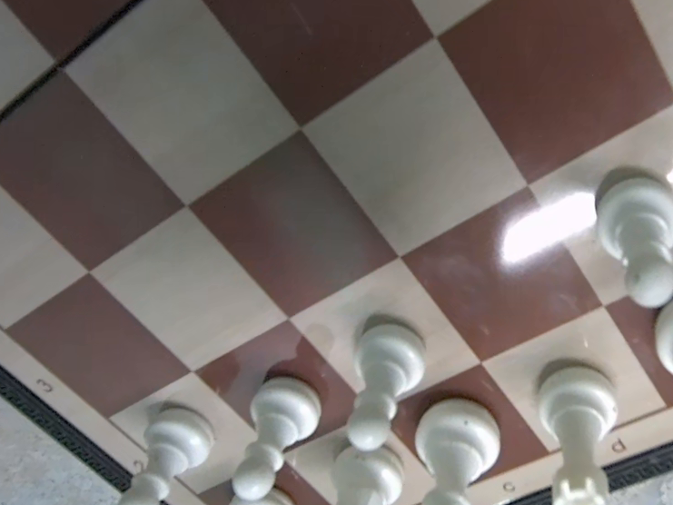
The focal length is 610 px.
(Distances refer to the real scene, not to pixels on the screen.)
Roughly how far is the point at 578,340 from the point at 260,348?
0.07 metres

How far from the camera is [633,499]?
16.5 cm

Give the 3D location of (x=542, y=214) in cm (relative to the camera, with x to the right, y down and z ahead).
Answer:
(4.0, -0.7, 11.2)

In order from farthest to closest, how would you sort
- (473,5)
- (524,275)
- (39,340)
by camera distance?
1. (39,340)
2. (524,275)
3. (473,5)

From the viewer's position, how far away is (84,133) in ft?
0.44

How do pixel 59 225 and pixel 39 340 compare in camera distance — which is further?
pixel 39 340

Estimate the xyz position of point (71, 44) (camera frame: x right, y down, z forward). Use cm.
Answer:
(-4.5, -3.5, 12.6)

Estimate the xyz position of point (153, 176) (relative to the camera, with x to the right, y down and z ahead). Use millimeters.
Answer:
(-33, -15, 136)

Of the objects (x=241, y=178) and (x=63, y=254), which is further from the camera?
(x=63, y=254)

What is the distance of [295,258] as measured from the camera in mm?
136

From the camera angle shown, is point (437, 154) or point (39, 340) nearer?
point (437, 154)

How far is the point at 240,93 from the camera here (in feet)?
0.39

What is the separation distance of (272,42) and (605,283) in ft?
0.25

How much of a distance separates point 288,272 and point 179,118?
0.116 feet

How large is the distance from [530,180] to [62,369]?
12.3 cm

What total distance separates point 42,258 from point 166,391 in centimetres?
4.0

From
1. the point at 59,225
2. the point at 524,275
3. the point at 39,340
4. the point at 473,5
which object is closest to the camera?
the point at 473,5

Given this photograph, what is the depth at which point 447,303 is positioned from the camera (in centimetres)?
13.0

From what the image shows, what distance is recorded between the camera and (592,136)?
101 millimetres

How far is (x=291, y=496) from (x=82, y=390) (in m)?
0.06

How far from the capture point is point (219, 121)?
4.89 inches

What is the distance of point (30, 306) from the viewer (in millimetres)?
165

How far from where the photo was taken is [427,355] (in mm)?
140
